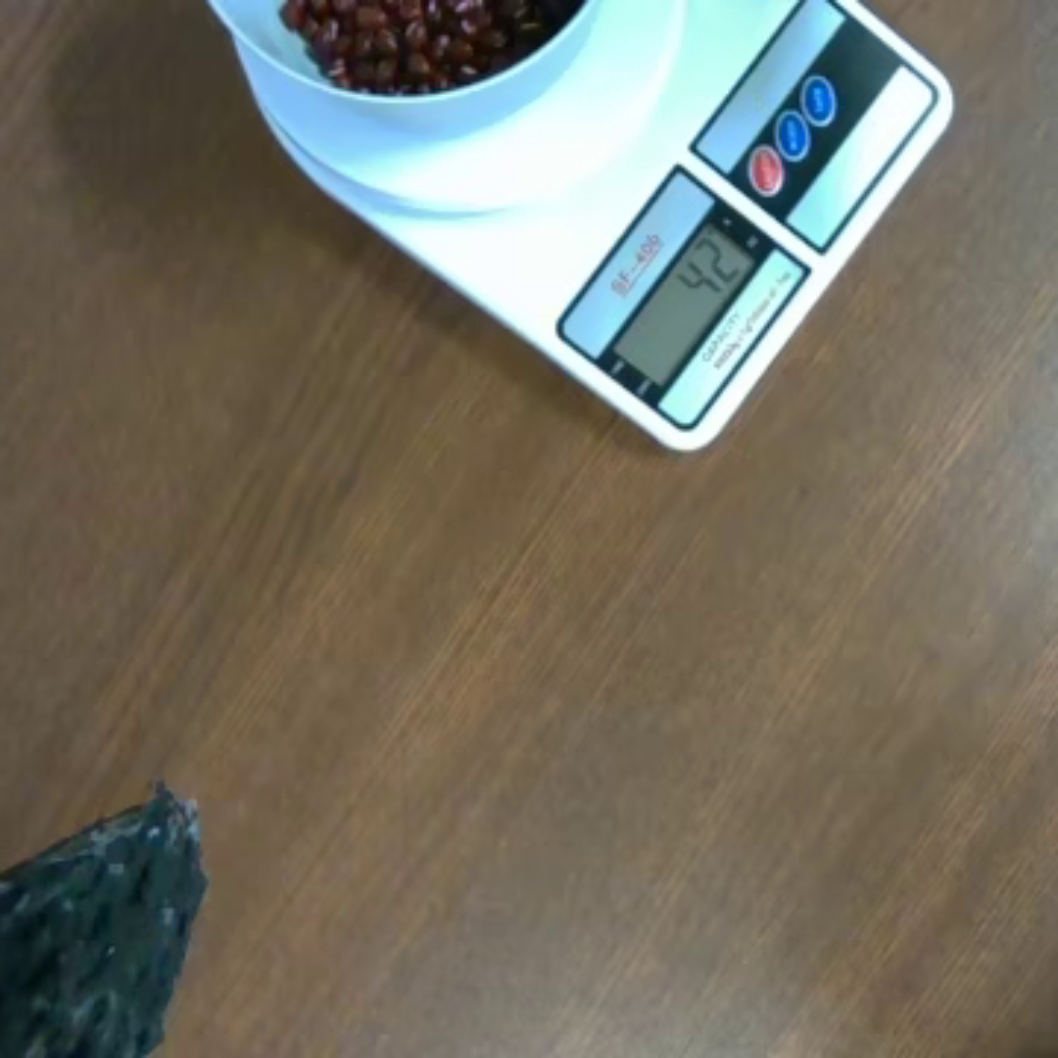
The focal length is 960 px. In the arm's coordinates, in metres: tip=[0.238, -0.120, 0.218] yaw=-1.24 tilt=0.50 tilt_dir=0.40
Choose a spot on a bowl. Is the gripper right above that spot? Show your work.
Bowl: pixel (263, 42)
Going straight down, the gripper lands at: (679, 662)
Gap right in the image ≈ -0.113 m
Gap up in the image ≈ 0.171 m
Image right, in the arm's axes = (cos(yaw), sin(yaw)) = (cos(-1.24), sin(-1.24)) = (0.325, -0.946)
Image up, in the arm's axes = (-sin(yaw), cos(yaw)) = (0.946, 0.325)
Move = gap right × image right + gap up × image up = -0.113 × (0.325, -0.946) + 0.171 × (0.946, 0.325) = (0.125, 0.162) m
Target = tip + move = (0.238, -0.120) + (0.125, 0.162) = (0.363, 0.042) m
Length of the move = √(0.125² + 0.162²) = 0.205 m
Lined up (within 0.02 m)? 0.205 ≥ 0.02, so no
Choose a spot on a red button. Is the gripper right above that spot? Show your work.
Red button: pixel (765, 163)
Going straight down, the gripper lands at: (679, 662)
Gap right in the image ≈ 0.027 m
Gap up in the image ≈ 0.164 m
Image right, in the arm's axes = (cos(yaw), sin(yaw)) = (cos(-1.24), sin(-1.24)) = (0.325, -0.946)
Image up, in the arm's axes = (-sin(yaw), cos(yaw)) = (0.946, 0.325)
Move = gap right × image right + gap up × image up = 0.027 × (0.325, -0.946) + 0.164 × (0.946, 0.325) = (0.164, 0.028) m
Target = tip + move = (0.238, -0.120) + (0.164, 0.028) = (0.402, -0.092) m
Length of the move = √(0.164² + 0.028²) = 0.166 m
Lined up (within 0.02 m)? 0.166 ≥ 0.02, so no
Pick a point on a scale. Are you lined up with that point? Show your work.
Scale: pixel (648, 216)
Going straight down, the gripper lands at: (679, 662)
Gap right in the image ≈ -0.011 m
Gap up in the image ≈ 0.146 m
Image right, in the arm's axes = (cos(yaw), sin(yaw)) = (cos(-1.24), sin(-1.24)) = (0.325, -0.946)
Image up, in the arm's axes = (-sin(yaw), cos(yaw)) = (0.946, 0.325)
Move = gap right × image right + gap up × image up = -0.011 × (0.325, -0.946) + 0.146 × (0.946, 0.325) = (0.135, 0.058) m
Target = tip + move = (0.238, -0.120) + (0.135, 0.058) = (0.373, -0.062) m
Length of the move = √(0.135² + 0.058²) = 0.147 m
Lined up (within 0.02 m)? 0.147 ≥ 0.02, so no
